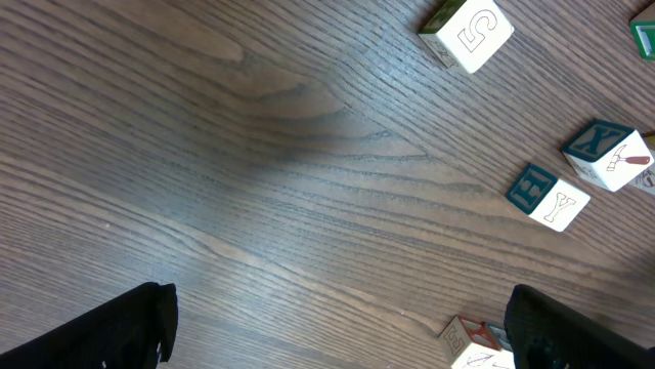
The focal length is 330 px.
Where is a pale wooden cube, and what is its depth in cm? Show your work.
Location: (608, 155)
Edges: (588, 126), (629, 181)
Apparent span = sqrt((629 - 588)^2 + (181 - 126)^2) = 69 px
Real span: about 4.3 cm
Distance from the camera = focal length * real span / apparent span = 330 * 4.3 / 69 = 20.6 cm
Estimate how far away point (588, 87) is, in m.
0.216
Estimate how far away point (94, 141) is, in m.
0.198
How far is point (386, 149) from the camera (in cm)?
21.9
